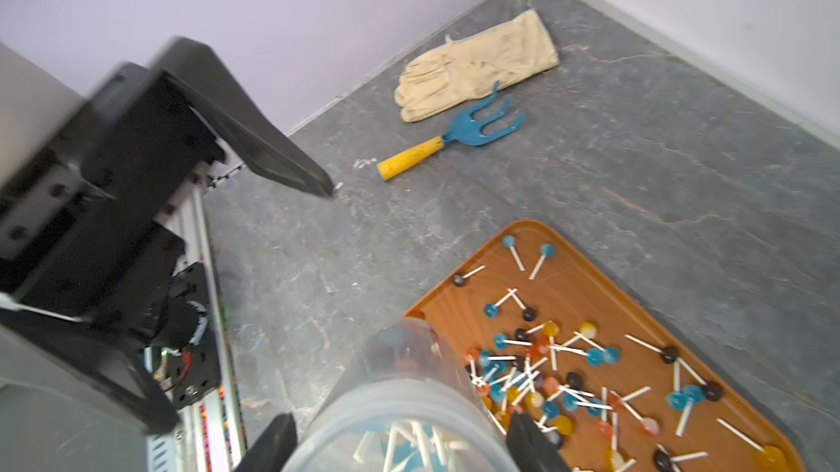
### Length of the cream glove located at <453, 75> in metres?
0.245m

### Depth of the cream glove located at <453, 75> from the viewer in metres?
0.578m

